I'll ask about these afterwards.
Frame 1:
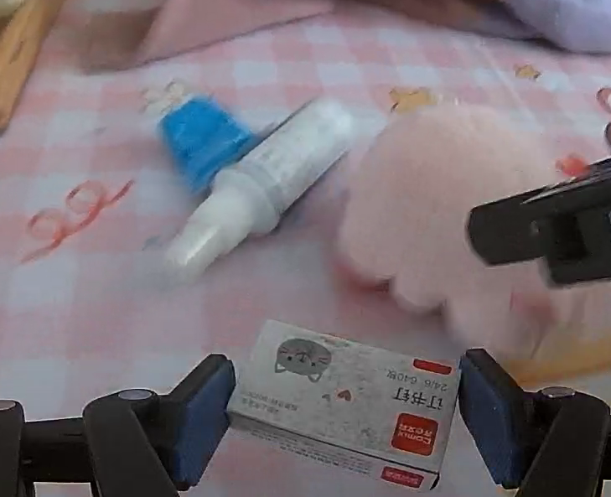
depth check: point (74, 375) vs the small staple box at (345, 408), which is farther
Point (74, 375).

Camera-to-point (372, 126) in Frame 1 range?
34.1 cm.

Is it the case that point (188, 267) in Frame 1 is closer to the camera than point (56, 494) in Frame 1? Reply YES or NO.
NO.

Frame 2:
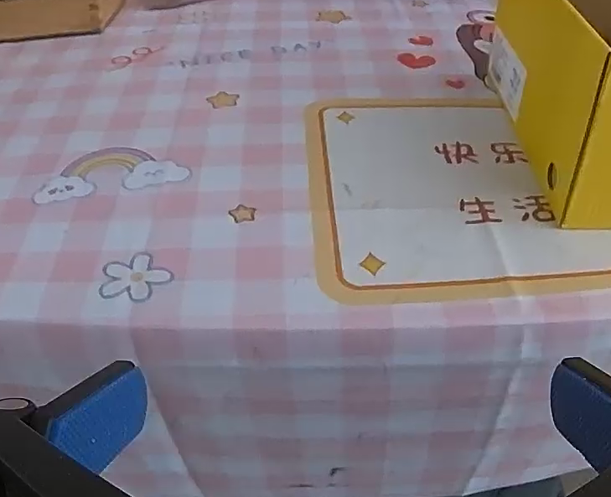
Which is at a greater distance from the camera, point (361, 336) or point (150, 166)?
Point (150, 166).

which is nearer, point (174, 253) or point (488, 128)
Point (174, 253).

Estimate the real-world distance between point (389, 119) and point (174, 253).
19.9 cm.

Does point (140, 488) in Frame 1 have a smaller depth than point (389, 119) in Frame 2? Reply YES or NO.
YES.

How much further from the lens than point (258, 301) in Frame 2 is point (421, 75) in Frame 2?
19.3 cm.

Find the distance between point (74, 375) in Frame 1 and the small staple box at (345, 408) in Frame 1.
12.2 cm.

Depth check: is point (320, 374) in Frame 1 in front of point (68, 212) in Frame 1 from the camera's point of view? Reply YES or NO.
YES.

